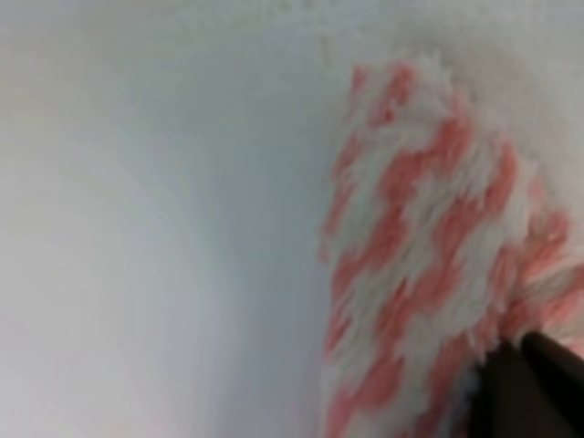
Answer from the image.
distance from camera to point <241, 351> = 0.141 meters.
point <72, 267> depth from viewpoint = 0.138 meters.
point <230, 67> camera depth = 0.138 meters.
point <266, 369> z-depth = 0.141 meters.
point <44, 341> camera range = 0.138 meters.
point <205, 223> camera range = 0.139 meters.
distance between point <230, 67> and point <44, 341> = 0.082 meters.
